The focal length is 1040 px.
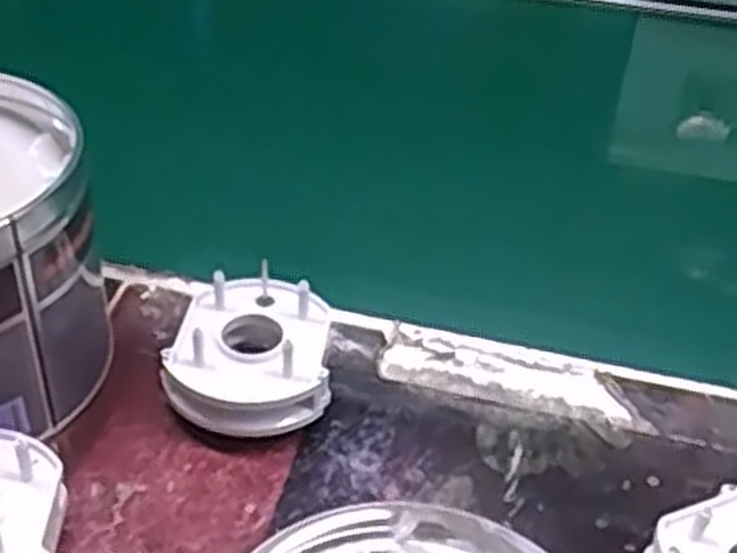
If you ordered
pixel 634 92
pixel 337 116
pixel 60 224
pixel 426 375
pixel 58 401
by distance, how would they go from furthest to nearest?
pixel 337 116 > pixel 634 92 > pixel 426 375 > pixel 58 401 > pixel 60 224

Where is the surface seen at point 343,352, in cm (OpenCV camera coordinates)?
(-1.0, 3.2, 43.3)

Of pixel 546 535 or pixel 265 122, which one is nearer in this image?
pixel 546 535

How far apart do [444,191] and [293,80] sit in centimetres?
19.2

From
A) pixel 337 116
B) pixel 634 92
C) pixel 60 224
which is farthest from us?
pixel 337 116

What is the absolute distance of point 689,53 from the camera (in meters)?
0.780

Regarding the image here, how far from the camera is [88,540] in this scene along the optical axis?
352mm

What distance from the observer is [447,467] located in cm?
39.1

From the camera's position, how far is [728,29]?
2.497 ft

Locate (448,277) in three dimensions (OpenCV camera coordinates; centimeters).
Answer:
(8.3, 0.2, 109.6)

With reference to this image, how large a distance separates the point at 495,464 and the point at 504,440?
0.040 feet

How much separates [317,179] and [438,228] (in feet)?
0.438

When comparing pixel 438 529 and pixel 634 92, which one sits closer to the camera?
pixel 438 529

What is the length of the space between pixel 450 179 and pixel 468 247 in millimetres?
83

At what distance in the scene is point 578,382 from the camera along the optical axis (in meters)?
0.431

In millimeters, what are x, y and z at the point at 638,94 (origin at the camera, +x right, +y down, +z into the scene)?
(204, -138, 810)

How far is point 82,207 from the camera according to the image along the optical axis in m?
0.370

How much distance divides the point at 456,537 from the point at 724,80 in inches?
21.22

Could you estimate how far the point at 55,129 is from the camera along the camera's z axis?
403 millimetres

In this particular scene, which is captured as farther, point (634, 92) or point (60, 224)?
point (634, 92)

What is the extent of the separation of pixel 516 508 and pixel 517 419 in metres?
0.045

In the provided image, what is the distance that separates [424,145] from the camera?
100.6cm

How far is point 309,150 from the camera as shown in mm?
1019
